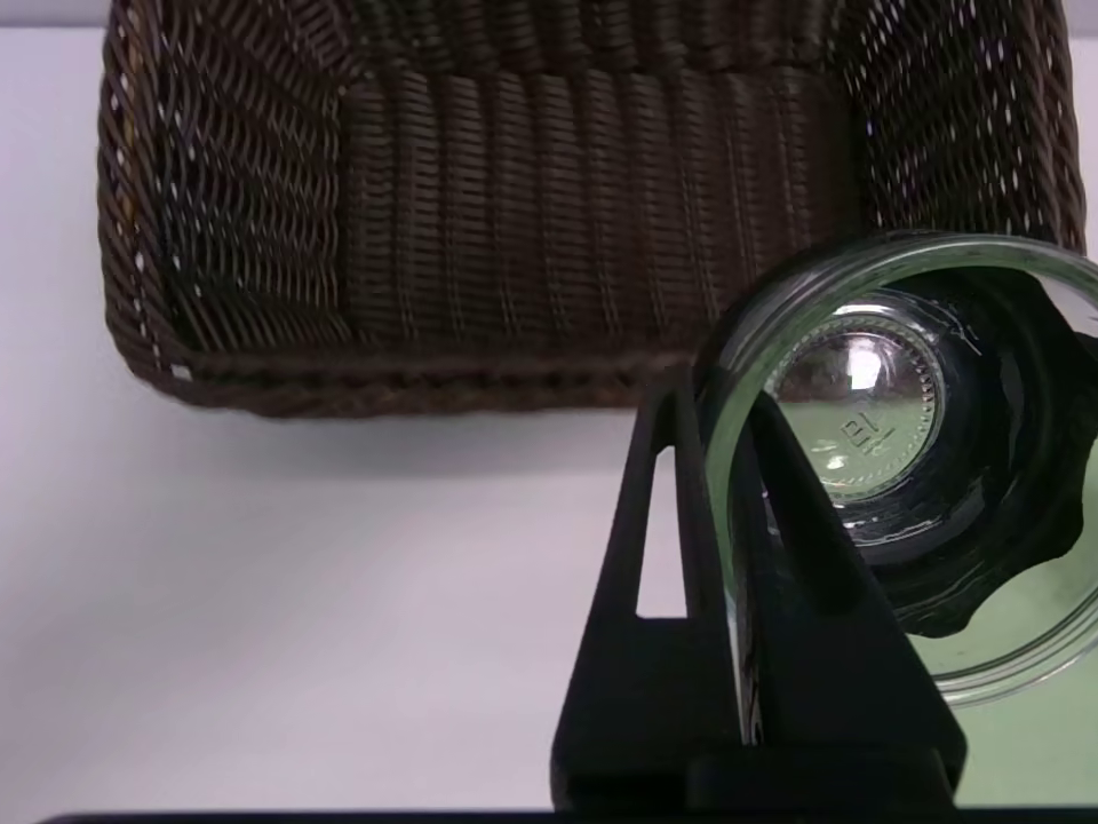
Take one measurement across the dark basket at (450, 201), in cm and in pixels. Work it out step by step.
True size ≈ 30.0 cm
Opposite edges: (100, 208), (1083, 208)
Apparent size = 1083 - 100 = 983 px
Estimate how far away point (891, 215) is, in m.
0.314
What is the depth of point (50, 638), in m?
0.293
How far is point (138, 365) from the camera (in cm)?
21.3
